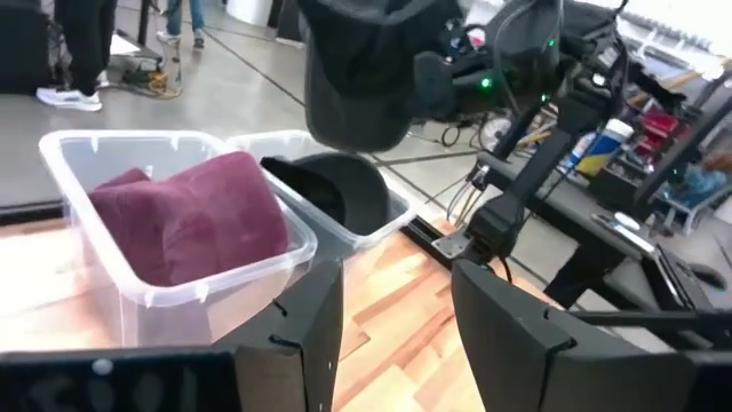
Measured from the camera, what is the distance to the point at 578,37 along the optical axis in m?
0.407

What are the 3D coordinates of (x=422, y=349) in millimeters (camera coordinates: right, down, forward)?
(82, 216, 567)

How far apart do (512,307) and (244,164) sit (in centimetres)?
41.3

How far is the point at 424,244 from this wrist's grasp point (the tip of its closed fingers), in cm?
68.4

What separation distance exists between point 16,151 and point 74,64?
660mm

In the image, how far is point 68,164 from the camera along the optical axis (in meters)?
0.387

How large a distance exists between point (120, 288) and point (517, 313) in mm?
314

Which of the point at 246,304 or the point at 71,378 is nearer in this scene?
the point at 71,378

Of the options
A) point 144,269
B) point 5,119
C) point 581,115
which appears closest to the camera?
point 144,269

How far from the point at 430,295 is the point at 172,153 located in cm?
48.3

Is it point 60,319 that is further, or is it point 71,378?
point 60,319

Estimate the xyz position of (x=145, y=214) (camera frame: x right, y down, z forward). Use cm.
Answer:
(-22.7, 0.6, 37.4)

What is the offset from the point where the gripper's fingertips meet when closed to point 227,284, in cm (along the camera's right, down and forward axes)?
(-13.7, 4.8, 21.9)

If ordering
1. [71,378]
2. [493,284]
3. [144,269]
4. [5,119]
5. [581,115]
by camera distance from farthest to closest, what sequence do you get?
[5,119], [581,115], [144,269], [493,284], [71,378]

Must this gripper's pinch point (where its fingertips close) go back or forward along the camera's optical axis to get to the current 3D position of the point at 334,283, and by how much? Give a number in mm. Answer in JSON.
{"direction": "back", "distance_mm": 23}

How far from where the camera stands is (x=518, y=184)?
660mm

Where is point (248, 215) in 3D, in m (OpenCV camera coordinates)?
(-0.134, 0.008, 0.411)

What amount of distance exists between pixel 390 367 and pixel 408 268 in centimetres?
24.4

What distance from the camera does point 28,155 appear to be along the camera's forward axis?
180.5cm

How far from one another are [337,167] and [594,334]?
508 millimetres

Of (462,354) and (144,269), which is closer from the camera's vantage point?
(144,269)

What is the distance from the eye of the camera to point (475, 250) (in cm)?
71.1

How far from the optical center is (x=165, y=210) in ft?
1.238

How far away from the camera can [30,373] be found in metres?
0.036

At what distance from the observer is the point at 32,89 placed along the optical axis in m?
2.180

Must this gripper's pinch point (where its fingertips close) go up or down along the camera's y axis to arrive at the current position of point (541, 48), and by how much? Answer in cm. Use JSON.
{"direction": "up", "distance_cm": 17.2}

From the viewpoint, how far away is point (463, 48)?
402 millimetres
